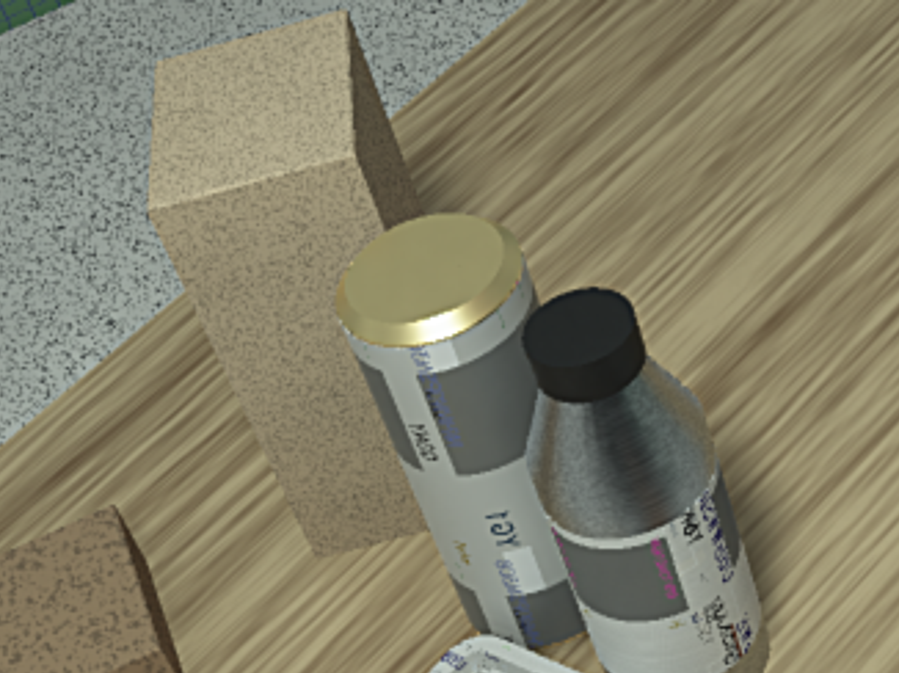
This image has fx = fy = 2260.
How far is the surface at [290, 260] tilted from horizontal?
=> About 90°
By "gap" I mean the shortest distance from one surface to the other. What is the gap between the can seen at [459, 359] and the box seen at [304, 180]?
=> About 0.6 inches
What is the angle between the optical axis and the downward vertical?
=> About 51°
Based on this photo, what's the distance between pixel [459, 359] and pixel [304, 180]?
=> About 3.0 inches
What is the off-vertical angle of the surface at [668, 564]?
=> About 0°
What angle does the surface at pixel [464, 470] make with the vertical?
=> About 0°
